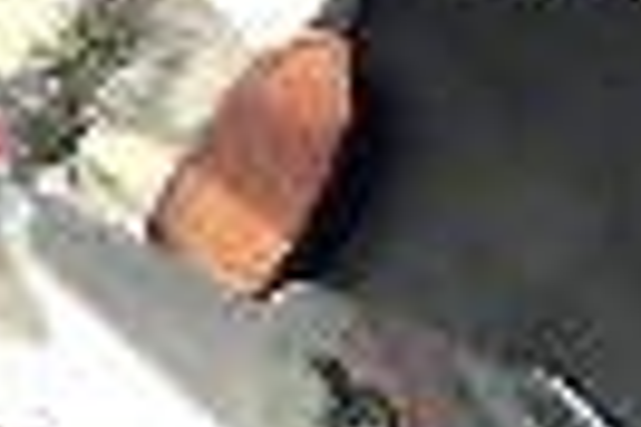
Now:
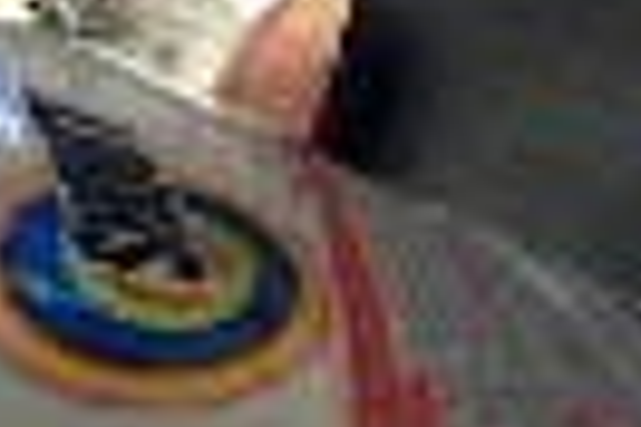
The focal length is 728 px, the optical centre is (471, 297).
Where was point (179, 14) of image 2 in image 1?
[189, 25]
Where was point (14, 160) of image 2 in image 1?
[321, 391]
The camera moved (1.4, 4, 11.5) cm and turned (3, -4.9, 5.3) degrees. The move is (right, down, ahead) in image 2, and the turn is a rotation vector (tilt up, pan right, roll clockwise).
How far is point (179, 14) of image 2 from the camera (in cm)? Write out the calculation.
Same point in image 1: (189, 25)
Lens distortion: too large to triangulate
Depth ≈ 58.0 cm
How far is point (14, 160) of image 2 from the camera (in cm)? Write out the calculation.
Same point in image 1: (321, 391)
Lens distortion: too large to triangulate
Depth ≈ 4.3 cm
